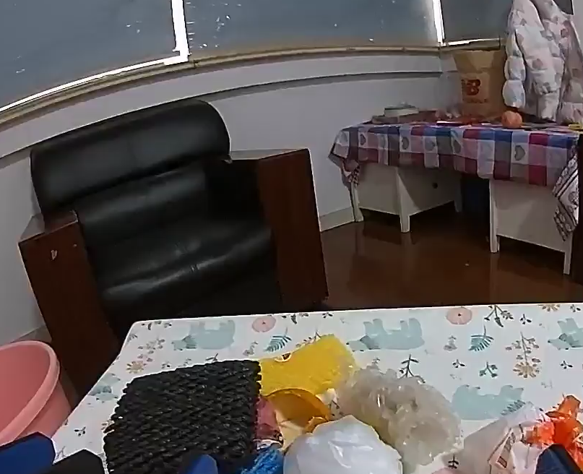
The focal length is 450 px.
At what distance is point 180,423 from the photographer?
0.232m

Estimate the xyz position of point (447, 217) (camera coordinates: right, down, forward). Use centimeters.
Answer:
(83.3, -12.5, 231.1)

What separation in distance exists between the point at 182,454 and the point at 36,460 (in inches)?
3.19

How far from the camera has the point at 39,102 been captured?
1539 millimetres

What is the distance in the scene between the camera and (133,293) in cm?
117.6

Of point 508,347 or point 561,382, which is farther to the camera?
point 508,347

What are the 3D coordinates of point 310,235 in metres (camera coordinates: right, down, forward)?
(0.061, -0.004, 1.453)

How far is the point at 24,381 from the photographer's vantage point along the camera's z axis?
0.448 m

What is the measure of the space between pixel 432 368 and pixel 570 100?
1.868 meters

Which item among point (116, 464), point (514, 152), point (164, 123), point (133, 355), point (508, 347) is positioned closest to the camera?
point (116, 464)

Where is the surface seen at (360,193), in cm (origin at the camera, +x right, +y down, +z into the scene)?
(36.5, -24.1, 240.0)

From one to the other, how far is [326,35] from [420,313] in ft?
6.911

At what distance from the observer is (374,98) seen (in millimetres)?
2391

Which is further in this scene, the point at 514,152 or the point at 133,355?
the point at 514,152

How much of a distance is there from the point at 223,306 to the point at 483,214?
157.3cm

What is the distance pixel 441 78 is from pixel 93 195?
212.2 cm

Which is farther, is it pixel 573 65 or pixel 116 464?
pixel 573 65

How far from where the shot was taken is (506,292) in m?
1.409

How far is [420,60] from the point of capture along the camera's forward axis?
247.7 cm

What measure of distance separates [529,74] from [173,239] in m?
1.514

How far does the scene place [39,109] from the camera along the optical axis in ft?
5.097

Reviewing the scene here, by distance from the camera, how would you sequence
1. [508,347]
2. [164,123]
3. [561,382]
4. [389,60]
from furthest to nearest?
1. [389,60]
2. [164,123]
3. [508,347]
4. [561,382]

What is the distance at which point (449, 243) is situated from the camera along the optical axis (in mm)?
1936
